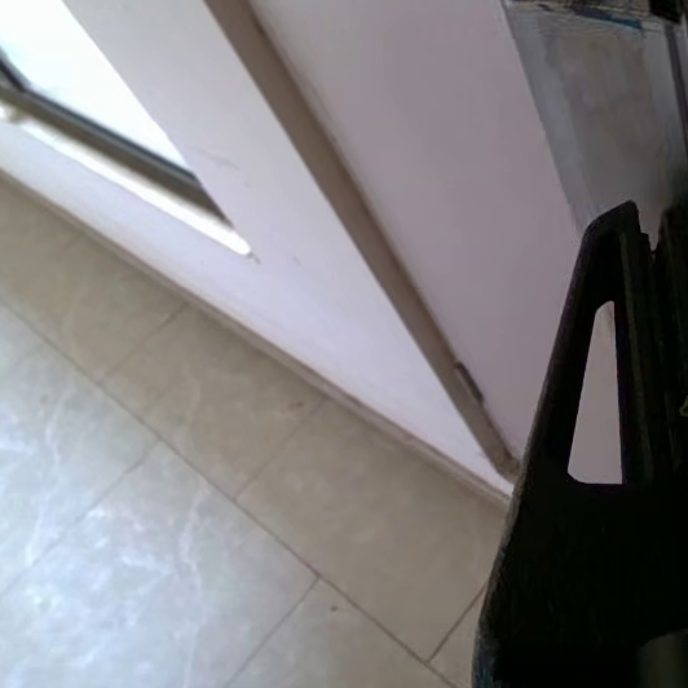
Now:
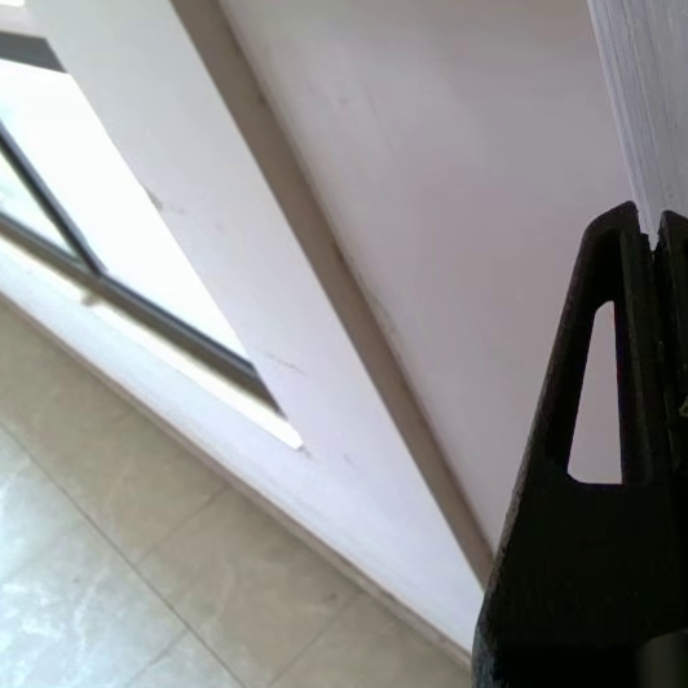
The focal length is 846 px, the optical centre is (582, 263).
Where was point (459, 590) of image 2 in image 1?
[420, 386]
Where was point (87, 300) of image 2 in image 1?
[13, 118]
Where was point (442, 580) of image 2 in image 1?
[403, 377]
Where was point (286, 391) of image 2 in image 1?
[225, 192]
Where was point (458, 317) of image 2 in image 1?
[390, 90]
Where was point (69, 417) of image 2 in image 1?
[16, 243]
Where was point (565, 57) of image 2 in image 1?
out of view
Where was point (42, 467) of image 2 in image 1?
out of view
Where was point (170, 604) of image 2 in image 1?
[140, 417]
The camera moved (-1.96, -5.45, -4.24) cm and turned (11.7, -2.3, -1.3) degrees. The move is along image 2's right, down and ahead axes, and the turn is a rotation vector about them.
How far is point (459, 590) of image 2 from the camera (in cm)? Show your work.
In image 1: (420, 386)
Lens distortion: small
Without the rotation = (420, 386) rotated by (-11.7, 2.3, 1.3) degrees = (443, 565)
Parallax in y = 565 - 590 = -25 px
Pixels from centre = 565 - 263 = 302 px
Depth = (focal length × move down - pixels from centre × move ahead) / parallax = (846 × (-5.45) - 302 × (-4.24)) / (-25) = (-4610.7 - (-1280.48)) / (-25) = -3330.22 / (-25) = 133.2 cm
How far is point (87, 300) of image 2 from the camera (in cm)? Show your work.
In image 1: (13, 118)
Lens distortion: too large to triangulate
Estimated depth ≈ 211.7 cm
